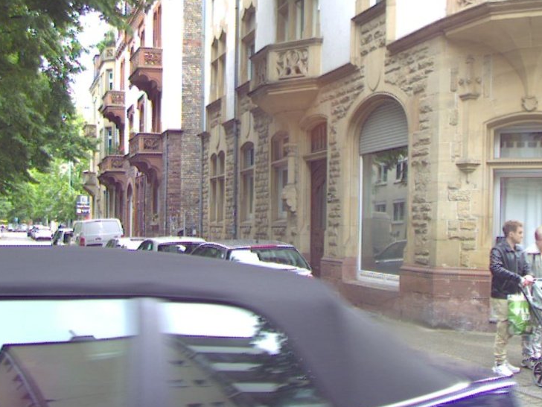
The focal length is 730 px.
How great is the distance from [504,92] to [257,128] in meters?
8.94

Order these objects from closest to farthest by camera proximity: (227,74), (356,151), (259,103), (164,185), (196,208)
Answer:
(356,151) < (259,103) < (227,74) < (196,208) < (164,185)

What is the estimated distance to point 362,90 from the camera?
14.0 m

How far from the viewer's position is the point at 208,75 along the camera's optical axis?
80.5ft

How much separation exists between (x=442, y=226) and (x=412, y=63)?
8.71ft

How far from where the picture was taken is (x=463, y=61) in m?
11.6

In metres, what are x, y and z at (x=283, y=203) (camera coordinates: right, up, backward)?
(0.25, -0.01, -17.37)

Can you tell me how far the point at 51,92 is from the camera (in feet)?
78.3

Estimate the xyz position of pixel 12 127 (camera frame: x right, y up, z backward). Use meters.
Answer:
(-11.54, 3.25, -31.80)

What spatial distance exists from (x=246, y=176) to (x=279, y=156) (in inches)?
132

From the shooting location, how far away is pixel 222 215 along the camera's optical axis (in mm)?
22376

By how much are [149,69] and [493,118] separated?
22768 millimetres

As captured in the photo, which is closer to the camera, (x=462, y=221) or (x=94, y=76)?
(x=462, y=221)

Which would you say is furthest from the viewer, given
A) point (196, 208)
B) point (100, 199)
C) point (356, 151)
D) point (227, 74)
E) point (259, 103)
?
point (100, 199)

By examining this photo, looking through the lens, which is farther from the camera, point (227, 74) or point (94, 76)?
point (94, 76)

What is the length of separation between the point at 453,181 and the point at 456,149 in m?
0.48

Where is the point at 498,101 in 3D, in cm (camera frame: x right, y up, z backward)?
(338, 147, -1147)

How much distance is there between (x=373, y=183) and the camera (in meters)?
14.9

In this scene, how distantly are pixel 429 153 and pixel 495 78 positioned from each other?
142cm

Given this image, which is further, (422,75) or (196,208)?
(196,208)

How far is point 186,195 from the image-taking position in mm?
31058

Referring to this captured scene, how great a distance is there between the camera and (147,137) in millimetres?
32009

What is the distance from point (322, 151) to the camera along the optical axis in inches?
616
